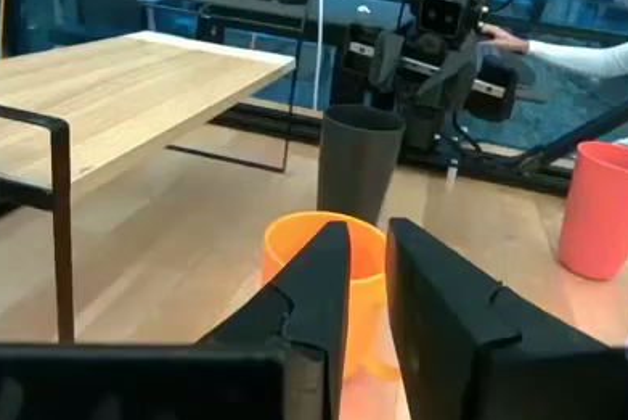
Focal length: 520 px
Input: How far should I advance the hand so its fingertips are level with the black cup?
[A] 338 millimeters
[B] 517 millimeters
Output: [A] 338 millimeters
